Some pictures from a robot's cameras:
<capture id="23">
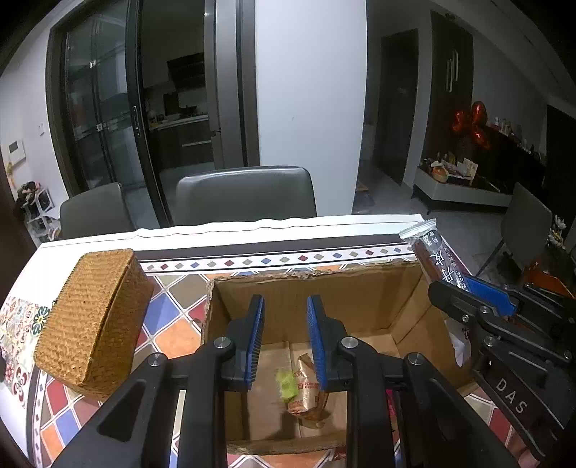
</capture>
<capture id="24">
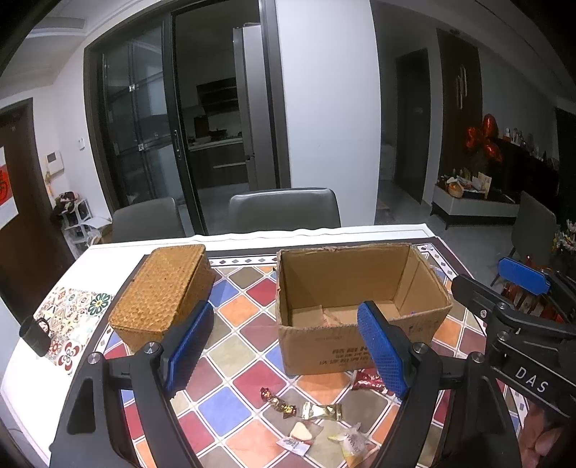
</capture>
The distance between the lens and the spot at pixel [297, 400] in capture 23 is 7.5 inches.
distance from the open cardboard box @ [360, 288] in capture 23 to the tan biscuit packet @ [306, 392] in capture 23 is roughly 4.9 inches
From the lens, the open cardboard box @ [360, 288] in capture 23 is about 8.5 inches away.
